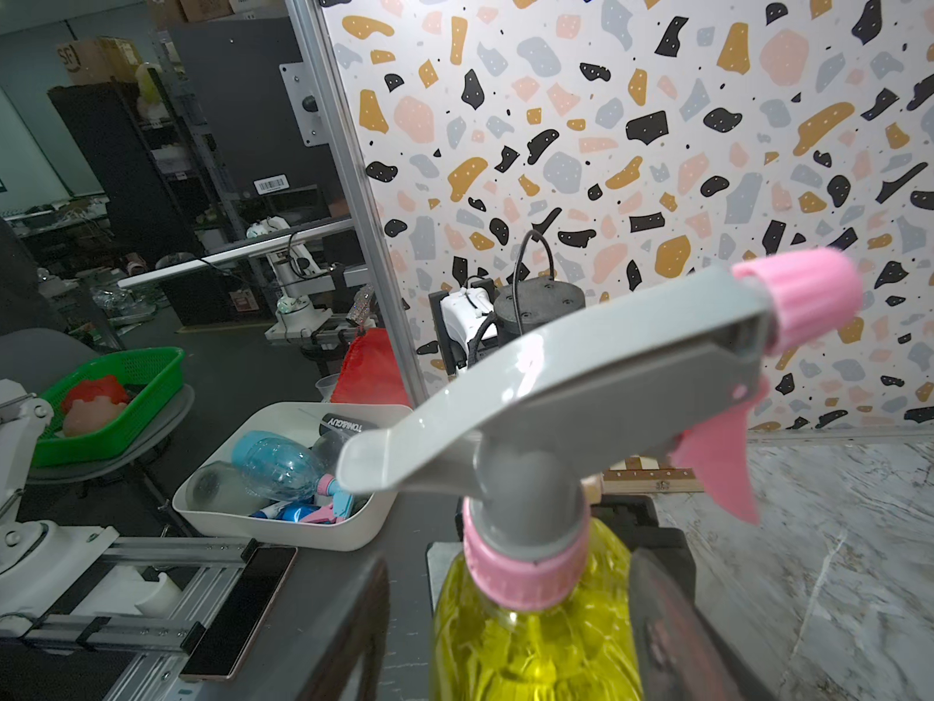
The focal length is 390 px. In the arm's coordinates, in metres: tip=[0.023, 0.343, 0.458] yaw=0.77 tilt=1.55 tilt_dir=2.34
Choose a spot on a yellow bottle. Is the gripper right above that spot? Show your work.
Yellow bottle: at (558, 653)
Spot straight below the gripper: (516, 602)
Error right in the picture ≈ 0.009 m
Error up in the picture ≈ -0.006 m
Picture right, in the arm's axes = (cos(yaw), sin(yaw)) = (cos(0.77), sin(0.77)) = (0.718, 0.696)
Picture up, in the arm's axes = (-sin(yaw), cos(yaw)) = (-0.696, 0.718)
Move = error right × picture right + error up × picture up = 0.009 × (0.718, 0.696) + (-0.006) × (-0.696, 0.718) = (0.011, 0.002) m
Goal = tip + move = (0.023, 0.343) + (0.011, 0.002) = (0.034, 0.345) m
Length of the move = √(0.011² + 0.002²) = 0.011 m
Lined up (within 0.02 m)? 0.011 < 0.02, so yes
